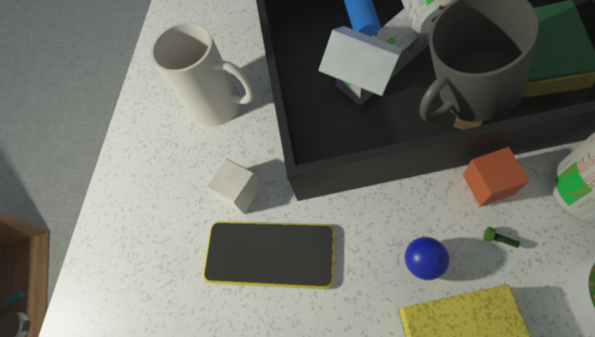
Q1. I want to know how far the sponge located at <560, 52> is from the mug located at <480, 50>. Give it in cm. Answer in JSON.
A1. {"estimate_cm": 8.0}

Q2. how far between the bolt located at <499, 237> and the spot at <431, 323>
Give it in cm. Answer in JSON.
A2. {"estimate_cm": 11.7}

Q3. What depth would a depth sensor at the camera report for the bolt located at <499, 237>? Give it in cm. Answer in JSON.
A3. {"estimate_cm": 40.1}

Q4. Given 20 centimetres, is the mug located at <480, 50> nearer the camera than that? Answer in JSON.
A4. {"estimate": false}

